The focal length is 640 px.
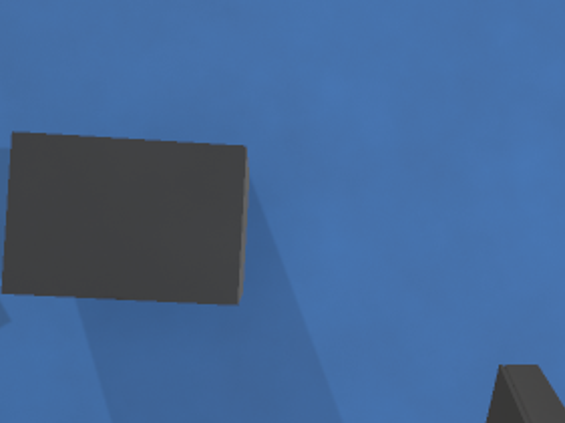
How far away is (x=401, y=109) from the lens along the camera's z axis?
30.4cm

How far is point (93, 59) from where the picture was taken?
30.0cm

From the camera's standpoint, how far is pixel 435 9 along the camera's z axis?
0.31 metres

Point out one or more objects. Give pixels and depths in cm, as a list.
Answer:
- block (125,218): 21.7 cm

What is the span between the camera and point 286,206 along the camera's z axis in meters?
0.30

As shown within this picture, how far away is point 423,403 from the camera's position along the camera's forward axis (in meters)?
0.29

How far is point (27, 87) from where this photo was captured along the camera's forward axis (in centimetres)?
29.8

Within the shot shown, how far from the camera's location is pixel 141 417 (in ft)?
0.95

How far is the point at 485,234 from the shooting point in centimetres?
30.1
